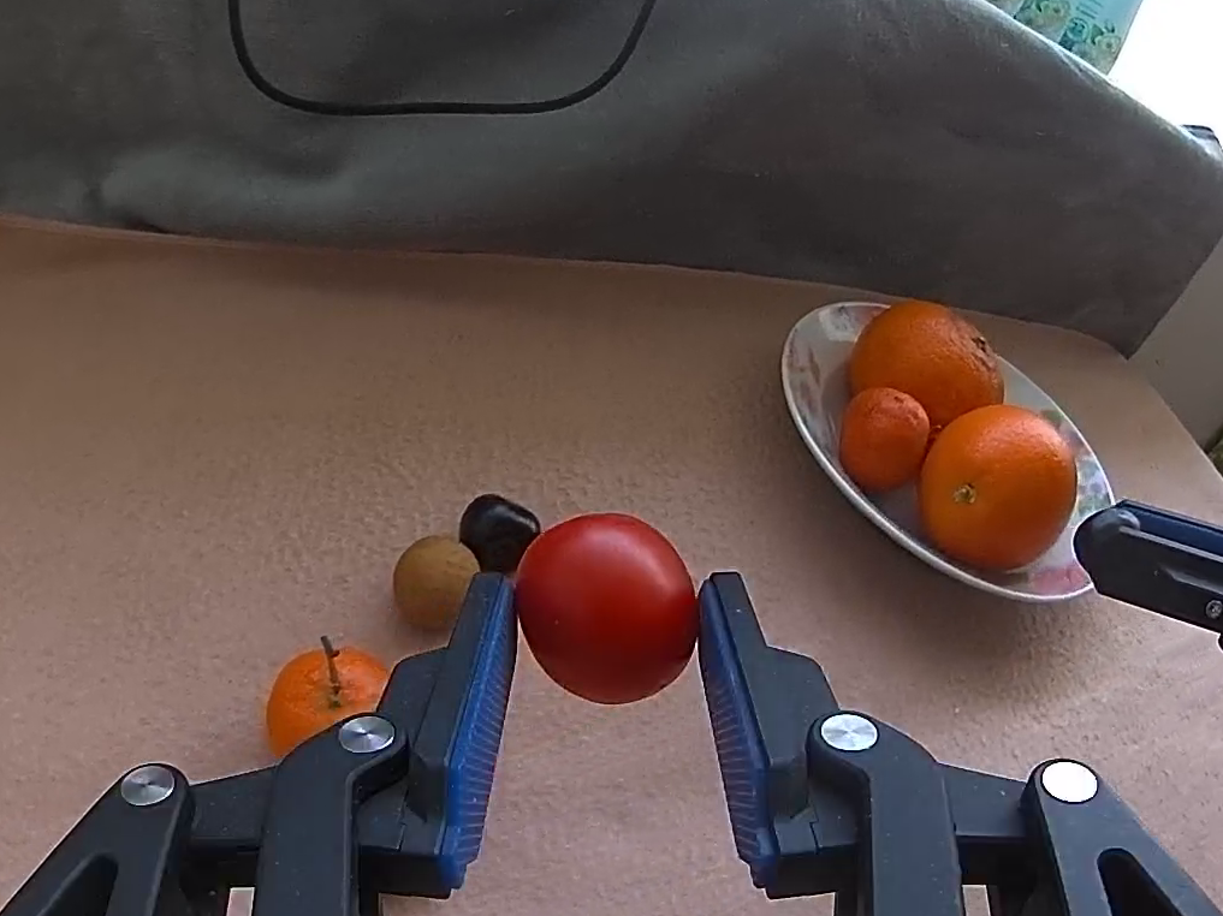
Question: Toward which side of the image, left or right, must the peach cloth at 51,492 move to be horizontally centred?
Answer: right

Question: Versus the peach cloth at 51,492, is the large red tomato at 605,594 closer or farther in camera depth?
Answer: closer

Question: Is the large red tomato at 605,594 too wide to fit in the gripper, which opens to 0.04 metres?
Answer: nope

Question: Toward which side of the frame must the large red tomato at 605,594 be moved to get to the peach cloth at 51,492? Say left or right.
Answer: left

